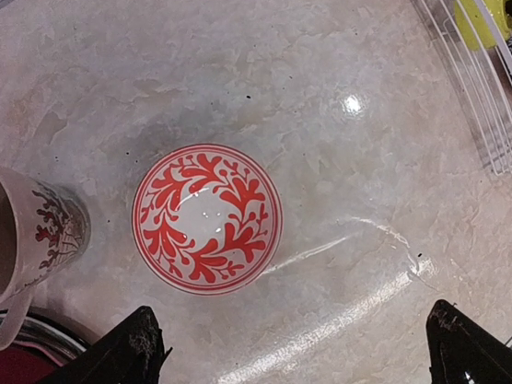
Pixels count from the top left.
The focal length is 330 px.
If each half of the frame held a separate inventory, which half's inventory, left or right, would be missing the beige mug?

Right.

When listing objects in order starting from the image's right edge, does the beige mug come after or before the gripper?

After.

